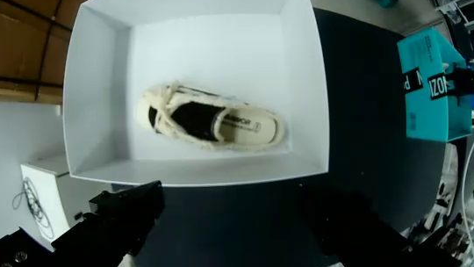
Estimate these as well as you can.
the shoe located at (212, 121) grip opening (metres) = 0.080
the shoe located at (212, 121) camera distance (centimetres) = 26.4
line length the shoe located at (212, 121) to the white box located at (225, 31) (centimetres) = 19.6
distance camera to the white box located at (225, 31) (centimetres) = 33.9
